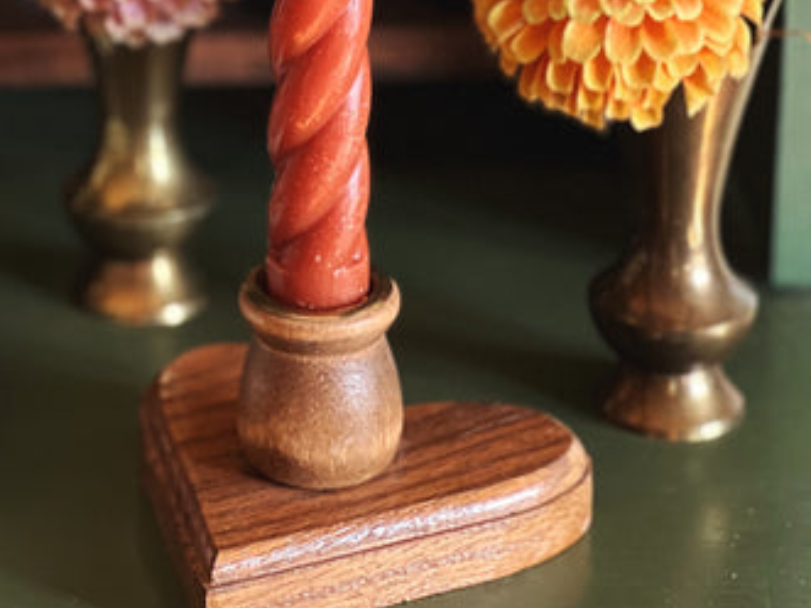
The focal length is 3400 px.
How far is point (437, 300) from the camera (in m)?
0.830
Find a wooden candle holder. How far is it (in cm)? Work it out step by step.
Location: (361, 528)
Edge pixels: (155, 508), (591, 503)
Apparent size = sqrt((591 - 155)^2 + (508 - 503)^2) = 436 px
Physical size ≈ 9.1 cm
Distance = focal length * physical size / apparent size = 3400 * 9.1 / 436 = 71.0 cm
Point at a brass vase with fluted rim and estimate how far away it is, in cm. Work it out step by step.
Location: (679, 278)
Edge pixels: (665, 435), (763, 38)
Apparent size = sqrt((763 - 665)^2 + (435 - 38)^2) = 409 px
Physical size ≈ 9.1 cm
Distance = focal length * physical size / apparent size = 3400 * 9.1 / 409 = 75.6 cm
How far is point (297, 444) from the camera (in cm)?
70.3
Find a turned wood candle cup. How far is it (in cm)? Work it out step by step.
Location: (319, 388)
Edge pixels: (319, 310), (322, 489)
Apparent size = sqrt((322 - 319)^2 + (489 - 310)^2) = 179 px
Physical size ≈ 3.7 cm
Distance = focal length * physical size / apparent size = 3400 * 3.7 / 179 = 70.3 cm
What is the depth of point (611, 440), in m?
0.764
